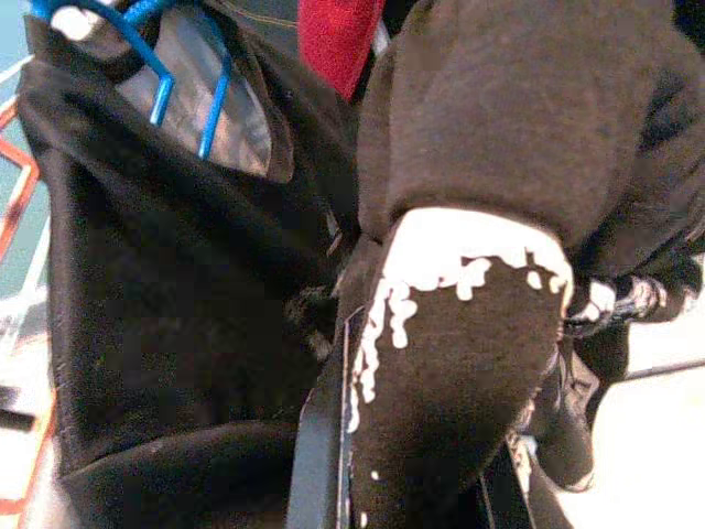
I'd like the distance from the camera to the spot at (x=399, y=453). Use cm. 6.2
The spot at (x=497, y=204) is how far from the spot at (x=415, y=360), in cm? 2.4
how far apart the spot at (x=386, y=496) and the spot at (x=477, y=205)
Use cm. 4.2
